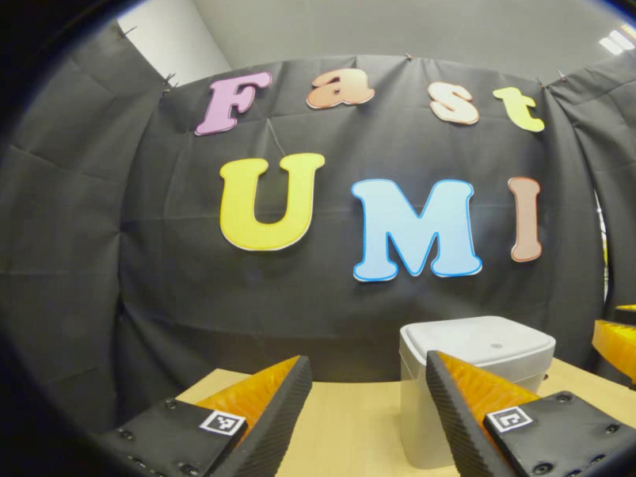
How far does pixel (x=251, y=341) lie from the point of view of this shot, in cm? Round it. That's 72 cm.
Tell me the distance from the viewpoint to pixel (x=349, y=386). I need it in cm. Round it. Maybe 63 cm.
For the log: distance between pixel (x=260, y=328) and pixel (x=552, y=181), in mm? 1184 mm or so.
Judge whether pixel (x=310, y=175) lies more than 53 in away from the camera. No.
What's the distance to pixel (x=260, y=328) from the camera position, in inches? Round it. Around 28 in.
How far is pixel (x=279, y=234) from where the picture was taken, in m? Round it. Somewhere near 0.73 m.
